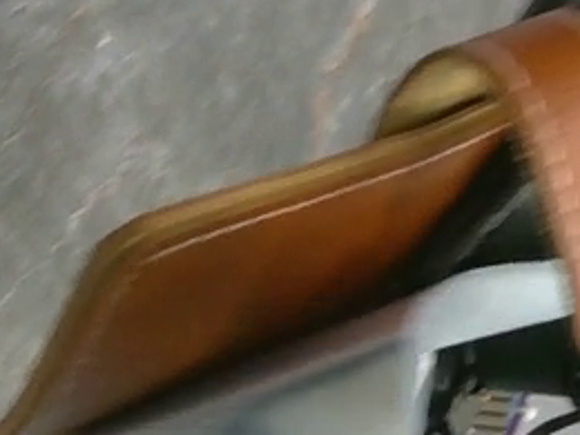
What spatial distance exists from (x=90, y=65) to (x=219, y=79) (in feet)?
0.205

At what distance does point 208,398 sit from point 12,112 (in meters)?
0.176

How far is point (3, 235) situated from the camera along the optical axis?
27.3 centimetres

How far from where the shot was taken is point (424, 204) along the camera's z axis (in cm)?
12.2

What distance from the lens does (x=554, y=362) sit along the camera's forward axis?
1.569 ft

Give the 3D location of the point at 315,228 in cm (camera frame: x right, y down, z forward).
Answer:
(0.3, 0.1, 10.7)

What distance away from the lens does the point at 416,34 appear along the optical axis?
0.487 m

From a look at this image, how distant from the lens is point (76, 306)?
95 mm

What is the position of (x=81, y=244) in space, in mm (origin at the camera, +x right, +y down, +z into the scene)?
(-59, 9, 297)

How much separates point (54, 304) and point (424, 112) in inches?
7.78

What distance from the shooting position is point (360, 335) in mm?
126

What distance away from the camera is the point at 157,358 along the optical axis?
10.8 centimetres

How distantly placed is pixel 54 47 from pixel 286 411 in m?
0.191

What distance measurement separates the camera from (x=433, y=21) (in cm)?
50.4

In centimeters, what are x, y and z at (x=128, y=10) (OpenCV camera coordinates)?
(-4.7, -6.2, 31.3)

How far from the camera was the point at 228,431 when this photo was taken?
0.122 meters
